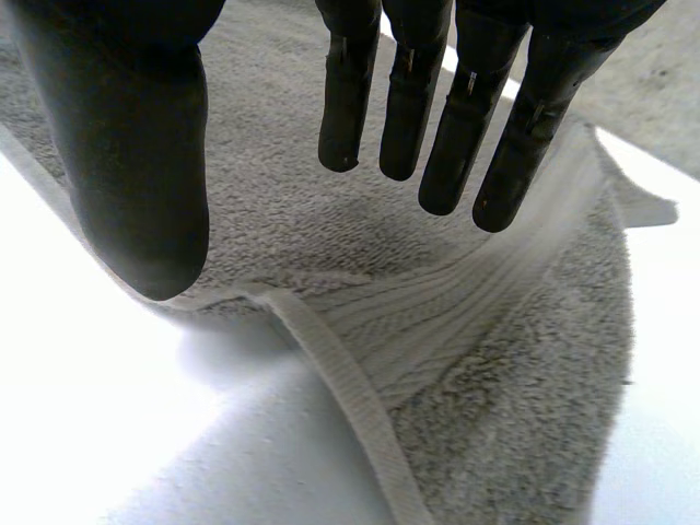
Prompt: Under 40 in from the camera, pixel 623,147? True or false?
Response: True

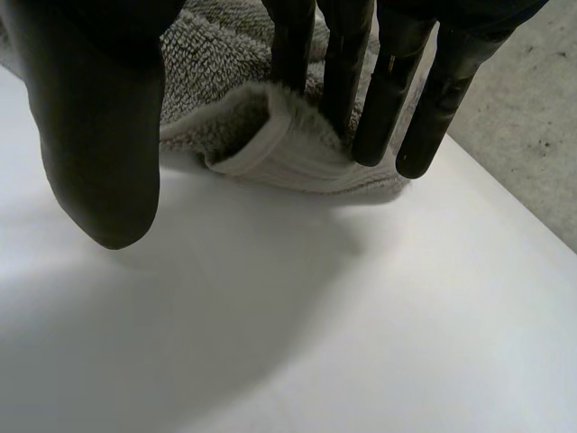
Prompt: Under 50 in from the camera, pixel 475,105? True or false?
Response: True

